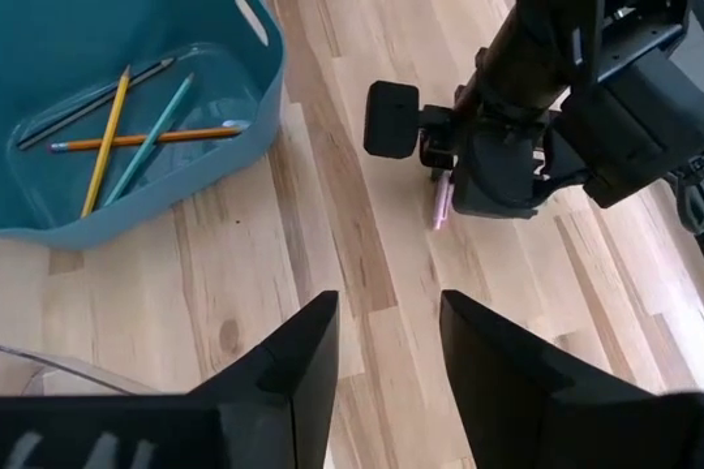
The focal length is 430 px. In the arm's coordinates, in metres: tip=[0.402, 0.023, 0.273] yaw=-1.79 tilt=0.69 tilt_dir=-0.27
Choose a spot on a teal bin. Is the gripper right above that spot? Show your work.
Teal bin: at (26, 54)
Spot straight below the gripper: (353, 359)
Offset right in the image ≈ -0.289 m
Offset up in the image ≈ 0.250 m
Image right, in the arm's axes = (cos(yaw), sin(yaw)) = (cos(-1.79), sin(-1.79)) = (-0.217, -0.976)
Image up, in the arm's axes = (-sin(yaw), cos(yaw)) = (0.976, -0.217)
Move = offset right · image right + offset up · image up = -0.289 · (-0.217, -0.976) + 0.250 · (0.976, -0.217) = (0.307, 0.228) m
New position = tip + move = (0.402, 0.023) + (0.307, 0.228) = (0.709, 0.251) m
Distance to move = √(0.307² + 0.228²) = 0.382 m
Lined up (within 0.02 m)? 0.382 ≥ 0.02, so no
